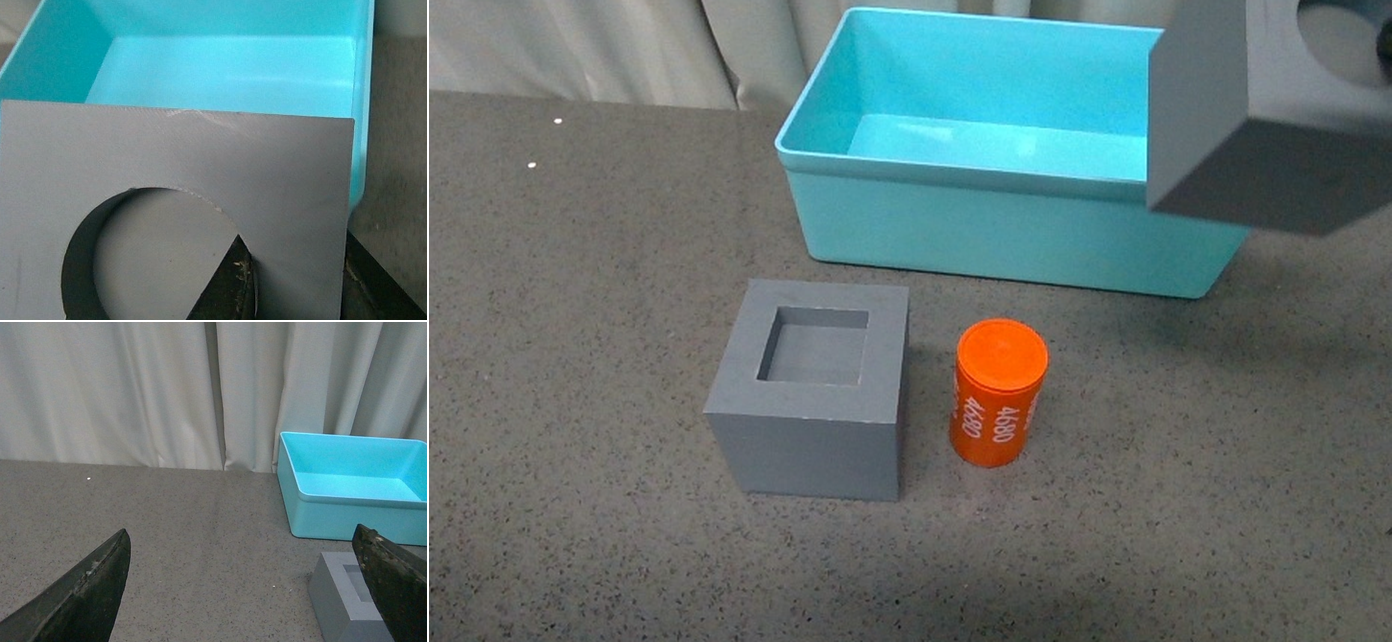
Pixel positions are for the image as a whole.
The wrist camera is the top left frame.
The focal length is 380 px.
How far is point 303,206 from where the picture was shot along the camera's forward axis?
0.265 ft

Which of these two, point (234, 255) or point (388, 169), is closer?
point (234, 255)

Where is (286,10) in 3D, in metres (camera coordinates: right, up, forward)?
(0.076, 0.155, 0.388)

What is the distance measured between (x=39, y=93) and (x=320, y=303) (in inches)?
15.23

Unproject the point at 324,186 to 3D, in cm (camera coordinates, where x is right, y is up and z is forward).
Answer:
(2.4, -0.6, 7.9)

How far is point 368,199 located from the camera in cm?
31.7

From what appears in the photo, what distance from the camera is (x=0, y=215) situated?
4.03 inches

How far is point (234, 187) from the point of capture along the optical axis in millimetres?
85

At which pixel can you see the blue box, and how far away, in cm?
(68,24), 42.6 cm

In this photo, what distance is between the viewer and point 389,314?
6.6 cm

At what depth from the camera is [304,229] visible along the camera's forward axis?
0.265 ft

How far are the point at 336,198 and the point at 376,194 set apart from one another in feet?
0.87

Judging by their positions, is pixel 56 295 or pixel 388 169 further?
pixel 388 169

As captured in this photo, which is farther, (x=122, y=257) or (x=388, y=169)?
(x=388, y=169)

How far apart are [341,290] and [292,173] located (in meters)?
0.03

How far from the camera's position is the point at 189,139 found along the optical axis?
0.09 meters

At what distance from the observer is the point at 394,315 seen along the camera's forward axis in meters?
0.07

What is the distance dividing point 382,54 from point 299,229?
359 millimetres
